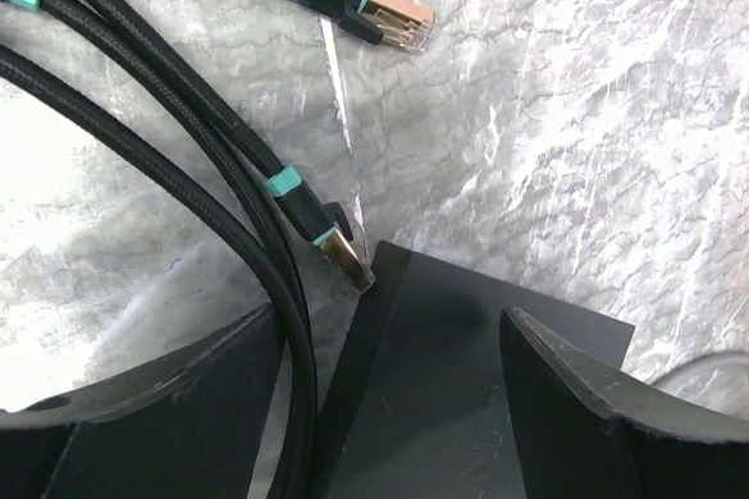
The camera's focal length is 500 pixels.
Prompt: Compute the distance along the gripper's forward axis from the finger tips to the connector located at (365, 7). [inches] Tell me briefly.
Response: Still 2.5 in.

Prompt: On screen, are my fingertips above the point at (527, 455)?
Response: Yes.

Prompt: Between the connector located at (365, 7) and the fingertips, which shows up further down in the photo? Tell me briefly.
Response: The fingertips are further down in the photo.

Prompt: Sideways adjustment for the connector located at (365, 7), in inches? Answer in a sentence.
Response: It's 0.3 in to the left.

